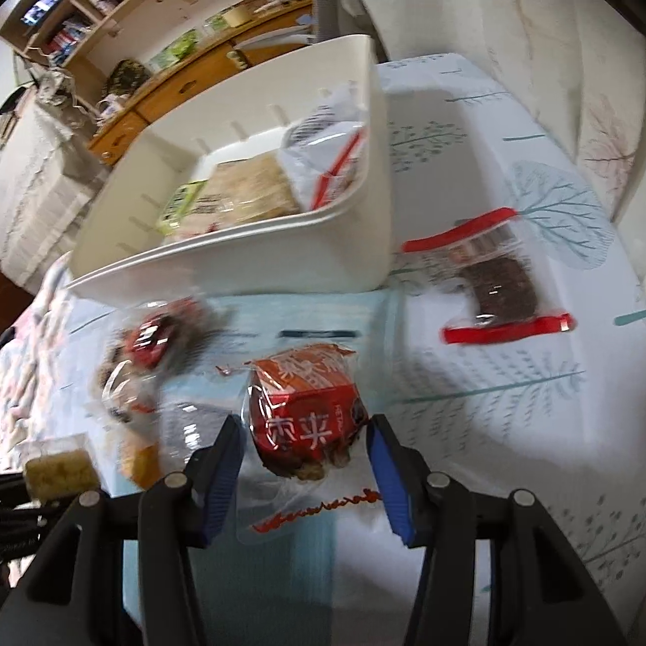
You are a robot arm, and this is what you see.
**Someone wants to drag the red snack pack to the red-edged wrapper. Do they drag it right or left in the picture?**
right

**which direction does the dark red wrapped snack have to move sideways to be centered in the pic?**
right

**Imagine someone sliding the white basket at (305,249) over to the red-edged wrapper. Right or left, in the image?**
right

